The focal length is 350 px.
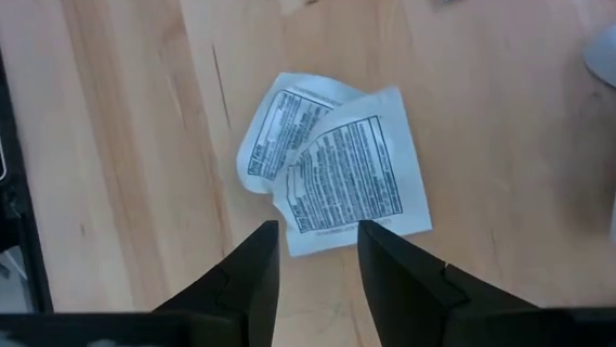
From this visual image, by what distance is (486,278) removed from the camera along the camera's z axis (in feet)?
0.379

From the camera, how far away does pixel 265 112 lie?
14.1 centimetres

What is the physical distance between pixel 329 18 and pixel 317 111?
1.34 inches

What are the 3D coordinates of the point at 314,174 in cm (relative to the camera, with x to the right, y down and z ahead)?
(0.2, 0.0, 12.8)

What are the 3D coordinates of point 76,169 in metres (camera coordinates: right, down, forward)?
(-0.127, -0.002, 0.188)

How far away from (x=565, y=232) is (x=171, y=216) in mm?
152

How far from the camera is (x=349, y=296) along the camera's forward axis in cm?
13.3

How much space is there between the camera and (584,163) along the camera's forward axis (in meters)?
0.105

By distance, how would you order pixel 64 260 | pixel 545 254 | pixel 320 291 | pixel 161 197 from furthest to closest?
pixel 64 260 → pixel 161 197 → pixel 320 291 → pixel 545 254

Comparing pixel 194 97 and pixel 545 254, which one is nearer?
pixel 545 254

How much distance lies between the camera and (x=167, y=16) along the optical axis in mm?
160

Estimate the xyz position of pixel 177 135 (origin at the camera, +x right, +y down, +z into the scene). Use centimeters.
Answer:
(-6.0, -1.8, 16.0)

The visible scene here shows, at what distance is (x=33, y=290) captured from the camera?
0.681 ft

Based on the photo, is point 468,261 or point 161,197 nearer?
point 468,261

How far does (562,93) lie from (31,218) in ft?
0.872

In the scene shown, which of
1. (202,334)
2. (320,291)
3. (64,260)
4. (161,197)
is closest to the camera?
(202,334)

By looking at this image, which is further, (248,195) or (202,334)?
(248,195)

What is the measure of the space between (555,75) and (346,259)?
88 millimetres

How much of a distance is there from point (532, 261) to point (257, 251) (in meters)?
0.086

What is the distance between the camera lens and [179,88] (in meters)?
0.159

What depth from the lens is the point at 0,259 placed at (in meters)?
0.217

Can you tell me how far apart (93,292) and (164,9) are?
152mm

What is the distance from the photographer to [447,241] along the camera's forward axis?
11.9cm
